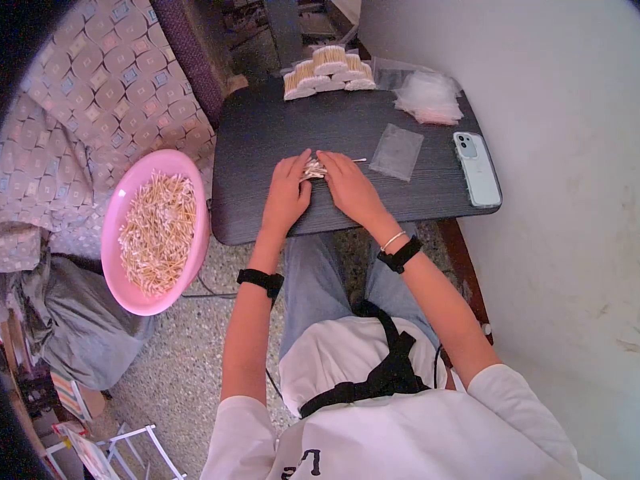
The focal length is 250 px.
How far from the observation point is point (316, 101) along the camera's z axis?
472 mm

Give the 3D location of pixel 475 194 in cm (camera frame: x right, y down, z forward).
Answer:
(29.0, -9.3, 39.3)

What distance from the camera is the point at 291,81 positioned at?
0.447 m

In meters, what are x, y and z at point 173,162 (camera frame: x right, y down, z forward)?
(-0.328, -0.172, 0.454)

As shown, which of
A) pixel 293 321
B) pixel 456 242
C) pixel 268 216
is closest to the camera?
pixel 268 216

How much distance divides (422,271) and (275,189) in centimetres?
26.3

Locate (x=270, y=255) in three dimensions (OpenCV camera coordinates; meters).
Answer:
(-0.079, 0.024, 0.383)

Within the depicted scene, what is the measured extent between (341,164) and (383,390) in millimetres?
375

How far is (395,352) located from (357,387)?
0.285ft

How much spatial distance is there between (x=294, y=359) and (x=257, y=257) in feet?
0.663

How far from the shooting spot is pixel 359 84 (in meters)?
0.437

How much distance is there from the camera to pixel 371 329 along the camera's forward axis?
41.8 cm

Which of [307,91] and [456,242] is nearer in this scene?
[307,91]

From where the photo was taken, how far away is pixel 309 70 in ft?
1.343

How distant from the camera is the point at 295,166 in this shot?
39.1cm

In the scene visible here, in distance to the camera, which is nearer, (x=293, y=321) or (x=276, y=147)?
(x=276, y=147)

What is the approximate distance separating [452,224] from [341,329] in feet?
1.934

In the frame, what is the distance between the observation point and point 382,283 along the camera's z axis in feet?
1.814

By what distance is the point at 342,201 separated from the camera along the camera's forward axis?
15.18 inches

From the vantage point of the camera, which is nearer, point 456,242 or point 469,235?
point 469,235

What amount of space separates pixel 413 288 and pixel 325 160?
0.252 m

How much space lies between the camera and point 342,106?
459 mm

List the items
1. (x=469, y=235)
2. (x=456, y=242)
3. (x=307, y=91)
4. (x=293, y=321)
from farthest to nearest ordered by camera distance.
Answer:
(x=456, y=242) → (x=469, y=235) → (x=293, y=321) → (x=307, y=91)
